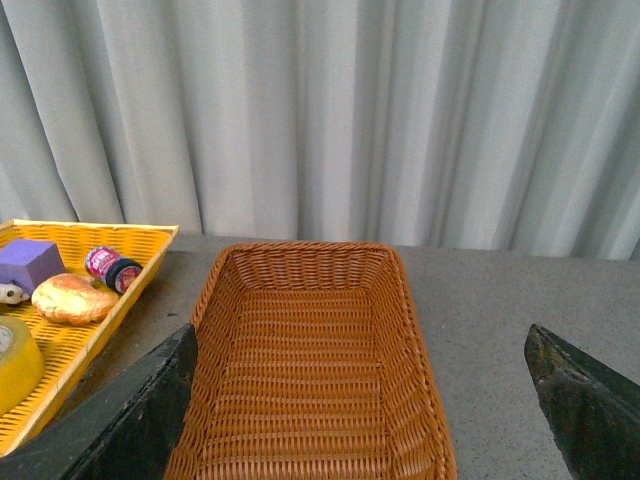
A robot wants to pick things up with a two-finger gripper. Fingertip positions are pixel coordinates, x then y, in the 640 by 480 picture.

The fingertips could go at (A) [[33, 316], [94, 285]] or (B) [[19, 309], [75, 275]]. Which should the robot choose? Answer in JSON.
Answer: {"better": "A", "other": "slips"}

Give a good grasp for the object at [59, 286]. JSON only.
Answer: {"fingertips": [[37, 319], [96, 284]]}

